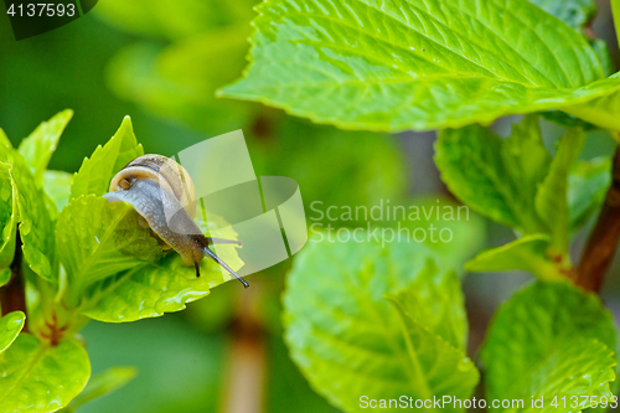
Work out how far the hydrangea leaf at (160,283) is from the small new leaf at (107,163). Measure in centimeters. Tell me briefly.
The distance is about 3.0cm.
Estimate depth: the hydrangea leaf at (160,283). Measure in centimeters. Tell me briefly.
I'd say 16.9cm.
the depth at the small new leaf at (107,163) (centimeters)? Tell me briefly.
I'd estimate 17.2cm.
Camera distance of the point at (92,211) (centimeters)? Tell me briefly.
About 16.4cm.
